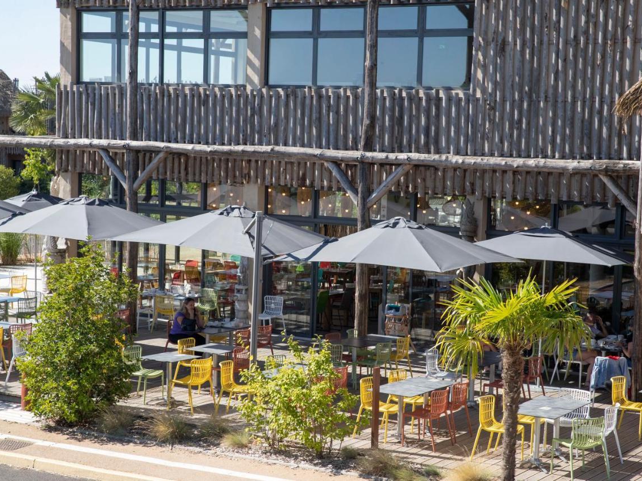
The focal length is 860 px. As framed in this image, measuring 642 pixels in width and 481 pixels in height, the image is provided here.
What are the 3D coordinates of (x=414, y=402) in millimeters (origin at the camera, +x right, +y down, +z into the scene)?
(1171, 2024, 10752)

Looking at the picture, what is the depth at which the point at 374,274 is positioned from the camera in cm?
1677

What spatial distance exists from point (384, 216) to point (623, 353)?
17.5ft

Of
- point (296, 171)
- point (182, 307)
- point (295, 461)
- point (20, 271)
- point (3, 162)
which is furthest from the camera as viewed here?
point (3, 162)

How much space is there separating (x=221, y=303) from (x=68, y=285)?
311 inches

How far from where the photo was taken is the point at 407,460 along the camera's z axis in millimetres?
9676

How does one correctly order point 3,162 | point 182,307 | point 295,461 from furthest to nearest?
point 3,162, point 182,307, point 295,461

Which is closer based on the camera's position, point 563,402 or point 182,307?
point 563,402

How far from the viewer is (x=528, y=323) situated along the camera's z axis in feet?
26.8

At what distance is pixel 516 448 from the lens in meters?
10.3

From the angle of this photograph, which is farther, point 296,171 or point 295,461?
point 296,171

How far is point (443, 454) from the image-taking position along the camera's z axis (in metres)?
10.0

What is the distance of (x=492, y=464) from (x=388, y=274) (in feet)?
23.9

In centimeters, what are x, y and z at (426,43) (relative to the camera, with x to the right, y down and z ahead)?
(196, -367, 1604)

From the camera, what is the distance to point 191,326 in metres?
14.0

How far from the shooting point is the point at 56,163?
20060 millimetres

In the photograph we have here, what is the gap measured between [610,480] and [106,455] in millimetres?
5545

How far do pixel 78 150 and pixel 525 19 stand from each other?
34.1 feet

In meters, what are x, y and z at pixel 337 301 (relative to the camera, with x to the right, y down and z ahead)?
(0.34, 1.24, 17.51)

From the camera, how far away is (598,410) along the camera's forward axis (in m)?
12.2

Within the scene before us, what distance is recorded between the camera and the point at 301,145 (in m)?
17.0

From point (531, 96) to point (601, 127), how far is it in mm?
1337

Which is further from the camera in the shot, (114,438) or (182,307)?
(182,307)
